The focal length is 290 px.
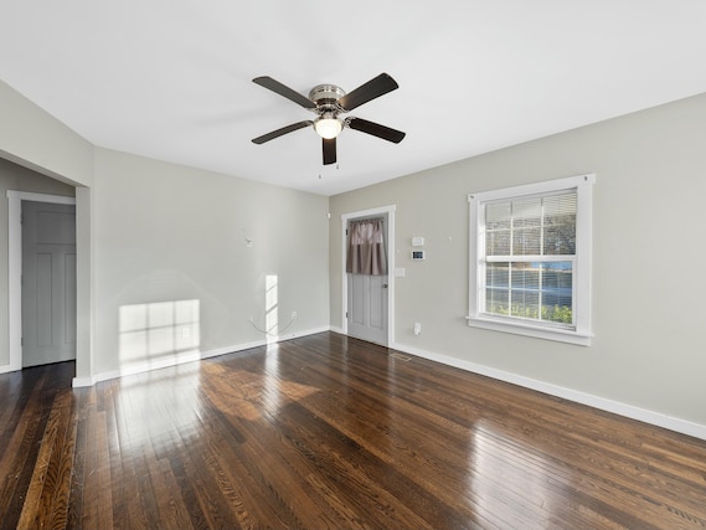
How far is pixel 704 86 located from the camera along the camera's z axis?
2.18 meters

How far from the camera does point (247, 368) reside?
354 cm

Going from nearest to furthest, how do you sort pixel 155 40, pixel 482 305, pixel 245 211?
1. pixel 155 40
2. pixel 482 305
3. pixel 245 211

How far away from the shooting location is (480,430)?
7.58ft

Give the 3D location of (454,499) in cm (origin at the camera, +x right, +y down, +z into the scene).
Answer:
(55, 128, 164)

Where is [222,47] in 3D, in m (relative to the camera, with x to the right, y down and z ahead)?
(-0.76, -1.25, 1.67)

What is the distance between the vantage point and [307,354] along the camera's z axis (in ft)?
13.4

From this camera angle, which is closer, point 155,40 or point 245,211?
point 155,40

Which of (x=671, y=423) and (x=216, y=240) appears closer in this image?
(x=671, y=423)

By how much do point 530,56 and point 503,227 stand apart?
6.03ft

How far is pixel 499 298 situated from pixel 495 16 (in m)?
2.65

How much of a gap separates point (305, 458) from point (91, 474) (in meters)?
1.30

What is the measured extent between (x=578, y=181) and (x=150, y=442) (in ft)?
13.5

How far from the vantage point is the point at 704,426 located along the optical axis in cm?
227

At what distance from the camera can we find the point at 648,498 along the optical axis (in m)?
1.69

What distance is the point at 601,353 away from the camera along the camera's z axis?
2.69 meters

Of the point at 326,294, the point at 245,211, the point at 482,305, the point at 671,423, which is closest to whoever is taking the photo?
the point at 671,423

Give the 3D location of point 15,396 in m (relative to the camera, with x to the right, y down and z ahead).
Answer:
(-3.20, 1.24, 2.66)

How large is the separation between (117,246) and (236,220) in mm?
1437

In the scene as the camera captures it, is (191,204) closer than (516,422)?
No

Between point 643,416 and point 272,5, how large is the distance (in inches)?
152

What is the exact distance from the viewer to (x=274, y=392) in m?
2.88

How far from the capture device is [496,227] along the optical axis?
3.40m
